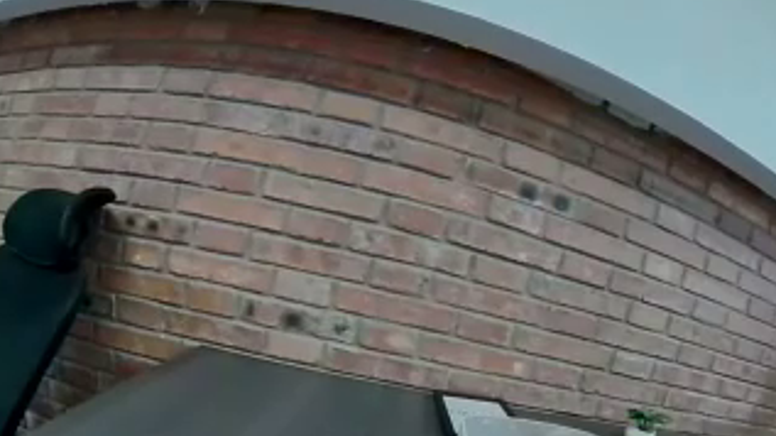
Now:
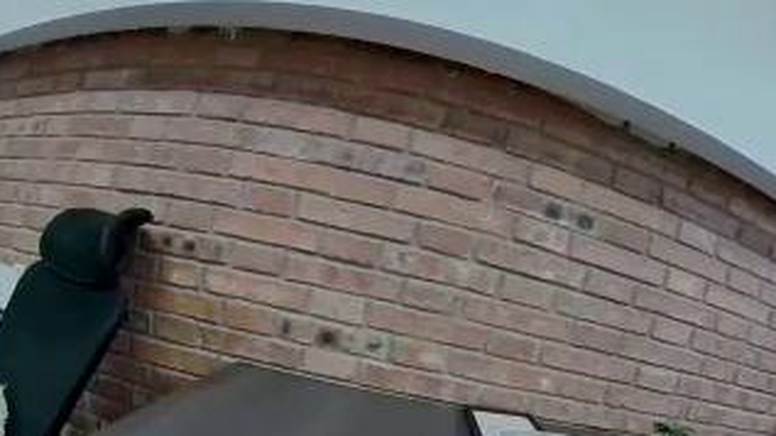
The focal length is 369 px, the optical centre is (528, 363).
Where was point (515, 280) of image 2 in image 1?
[487, 261]
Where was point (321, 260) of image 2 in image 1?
[287, 240]
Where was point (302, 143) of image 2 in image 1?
[269, 118]
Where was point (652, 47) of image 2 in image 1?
[634, 26]
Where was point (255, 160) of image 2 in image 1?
[221, 136]
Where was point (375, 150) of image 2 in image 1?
[344, 125]
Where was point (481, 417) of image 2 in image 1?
[450, 403]
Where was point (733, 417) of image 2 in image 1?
[709, 405]
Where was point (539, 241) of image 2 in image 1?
[513, 221]
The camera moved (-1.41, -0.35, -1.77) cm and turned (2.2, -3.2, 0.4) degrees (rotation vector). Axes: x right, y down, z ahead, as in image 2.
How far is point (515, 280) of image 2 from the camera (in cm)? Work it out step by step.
In image 1: (487, 261)
Lens distortion: small
With the camera's turn undone = (487, 261) rotated by (-2.2, 3.2, -0.4) degrees = (507, 277)
Disparity in x = 507 - 515 = -8 px, too small to triangulate
Depth by eye: about 72.5 cm
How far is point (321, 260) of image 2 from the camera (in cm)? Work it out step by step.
In image 1: (287, 240)
Lens distortion: too large to triangulate
Depth by eye: about 64.0 cm
